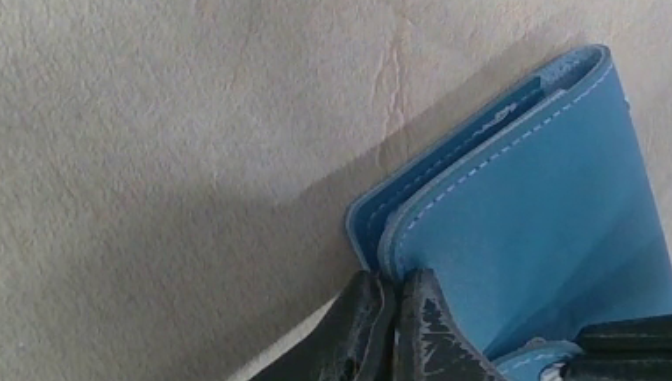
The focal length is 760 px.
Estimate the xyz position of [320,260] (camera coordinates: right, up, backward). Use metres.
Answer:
(-0.003, -0.014, -0.153)

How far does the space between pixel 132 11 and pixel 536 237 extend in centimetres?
9.5

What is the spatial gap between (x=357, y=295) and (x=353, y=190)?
34mm

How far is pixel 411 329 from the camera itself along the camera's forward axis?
10.7 cm

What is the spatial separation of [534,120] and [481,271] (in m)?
0.03

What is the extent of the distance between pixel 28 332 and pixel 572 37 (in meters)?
0.13

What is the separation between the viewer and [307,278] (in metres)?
0.15

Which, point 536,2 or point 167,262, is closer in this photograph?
point 167,262

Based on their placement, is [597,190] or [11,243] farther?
[597,190]

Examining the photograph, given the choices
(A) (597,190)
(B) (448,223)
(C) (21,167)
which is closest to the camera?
(C) (21,167)

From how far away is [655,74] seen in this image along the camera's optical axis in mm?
196

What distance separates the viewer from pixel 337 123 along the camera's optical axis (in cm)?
14.8

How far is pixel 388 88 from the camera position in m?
0.15

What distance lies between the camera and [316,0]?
0.457ft

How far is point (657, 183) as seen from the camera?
0.21m

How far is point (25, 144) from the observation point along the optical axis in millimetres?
120

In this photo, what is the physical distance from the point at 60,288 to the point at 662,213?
0.16 meters

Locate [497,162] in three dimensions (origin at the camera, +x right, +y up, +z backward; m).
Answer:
(0.034, 0.006, -0.154)

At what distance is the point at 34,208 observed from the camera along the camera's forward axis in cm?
12.3

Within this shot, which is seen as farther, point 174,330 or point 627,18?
point 627,18

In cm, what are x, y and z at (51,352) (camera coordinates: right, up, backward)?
(-4.5, -2.6, -13.0)

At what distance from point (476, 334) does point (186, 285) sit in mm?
61

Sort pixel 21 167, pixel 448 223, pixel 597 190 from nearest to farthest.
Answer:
pixel 21 167, pixel 448 223, pixel 597 190
